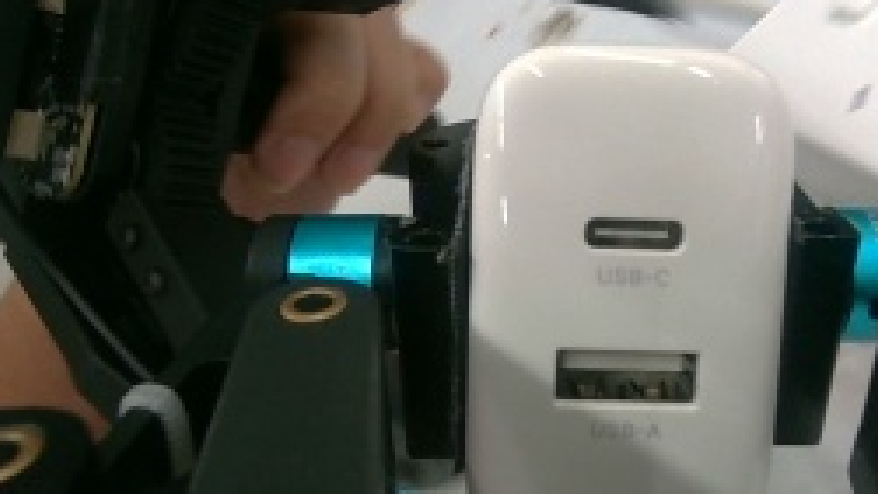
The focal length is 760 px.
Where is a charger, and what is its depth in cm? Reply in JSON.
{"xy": [631, 183], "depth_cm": 8.3}
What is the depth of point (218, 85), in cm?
14.7
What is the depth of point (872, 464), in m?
0.079
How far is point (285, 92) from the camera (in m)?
0.167
